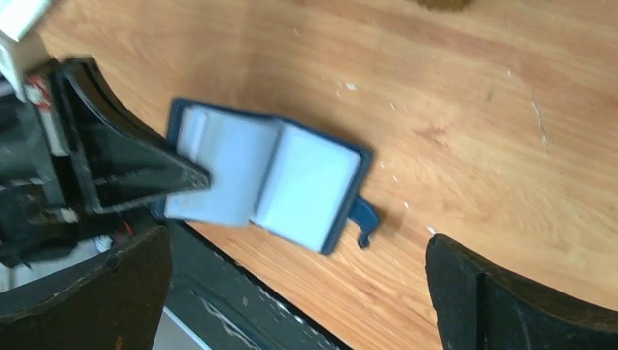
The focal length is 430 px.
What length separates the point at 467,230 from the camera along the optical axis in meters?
0.297

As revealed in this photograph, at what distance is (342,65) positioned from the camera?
335 mm

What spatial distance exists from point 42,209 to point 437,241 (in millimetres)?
457

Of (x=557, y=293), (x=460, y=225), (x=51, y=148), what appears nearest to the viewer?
(x=557, y=293)

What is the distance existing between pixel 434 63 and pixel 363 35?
0.060m

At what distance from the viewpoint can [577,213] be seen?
0.255 m

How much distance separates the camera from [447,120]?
0.965 ft

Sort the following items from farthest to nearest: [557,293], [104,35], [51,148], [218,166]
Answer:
[104,35] → [218,166] → [51,148] → [557,293]

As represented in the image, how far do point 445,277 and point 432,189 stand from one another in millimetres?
191

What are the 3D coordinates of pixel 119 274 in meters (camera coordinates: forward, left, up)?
(0.110, 0.049, -0.026)

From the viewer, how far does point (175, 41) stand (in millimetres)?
447

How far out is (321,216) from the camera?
348 millimetres

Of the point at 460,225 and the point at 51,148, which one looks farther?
the point at 460,225

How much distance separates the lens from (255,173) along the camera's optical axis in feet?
1.097

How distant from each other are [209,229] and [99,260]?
35.1 cm

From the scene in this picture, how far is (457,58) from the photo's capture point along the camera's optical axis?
0.284 meters

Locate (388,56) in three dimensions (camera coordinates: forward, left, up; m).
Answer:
(0.312, -0.058, 0.087)

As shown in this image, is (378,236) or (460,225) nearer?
(460,225)

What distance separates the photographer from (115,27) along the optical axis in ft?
1.660

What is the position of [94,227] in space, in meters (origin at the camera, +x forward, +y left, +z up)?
(0.504, 0.254, -0.063)

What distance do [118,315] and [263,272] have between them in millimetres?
321

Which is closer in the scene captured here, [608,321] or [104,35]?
[608,321]
